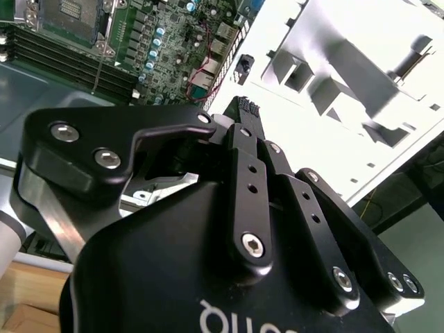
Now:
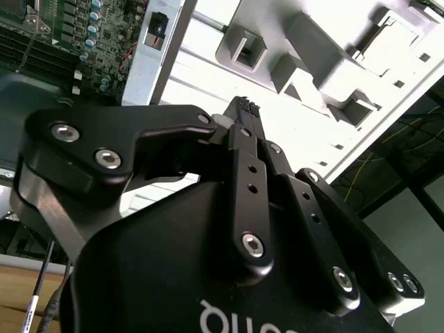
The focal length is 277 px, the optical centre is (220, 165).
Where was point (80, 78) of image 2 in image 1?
[137, 96]
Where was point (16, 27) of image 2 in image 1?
[85, 51]
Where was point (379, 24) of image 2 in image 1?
[421, 53]
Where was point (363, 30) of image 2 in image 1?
[405, 58]
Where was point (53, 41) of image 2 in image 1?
[116, 63]
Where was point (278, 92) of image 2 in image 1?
[320, 114]
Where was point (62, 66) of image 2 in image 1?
[122, 86]
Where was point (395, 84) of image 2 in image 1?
[431, 107]
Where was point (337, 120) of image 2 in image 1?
[374, 141]
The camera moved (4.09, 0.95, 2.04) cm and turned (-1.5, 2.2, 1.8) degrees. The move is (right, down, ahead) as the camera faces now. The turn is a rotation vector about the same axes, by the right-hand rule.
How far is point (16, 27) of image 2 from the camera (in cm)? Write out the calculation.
Same point in image 1: (85, 51)
Lens distortion: small
Corrected for the turn = (85, 51) rotated by (1.5, -2.2, -1.8) degrees = (66, 45)
Parallax in x = 66 - 16 = 50 px
Pixels from centre = 66 - 220 = -154 px
Depth = (focal length * move right - pixels from centre * move ahead) / parallax = (277 * 4.09 - (-154) * 2.04) / 50 = (1132.93 - (-314.16)) / 50 = 1447.09 / 50 = 28.9 cm
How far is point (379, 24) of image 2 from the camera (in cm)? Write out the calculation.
Same point in image 1: (421, 53)
Lens distortion: small
Corrected for the turn = (421, 53) rotated by (1.5, -2.2, -1.8) degrees = (404, 42)
Parallax in x = 404 - 379 = 25 px
Pixels from centre = 404 - 220 = 184 px
Depth = (focal length * move right - pixels from centre * move ahead) / parallax = (277 * 4.09 - 184 * 2.04) / 25 = (1132.93 - 375.36) / 25 = 757.57 / 25 = 30.3 cm
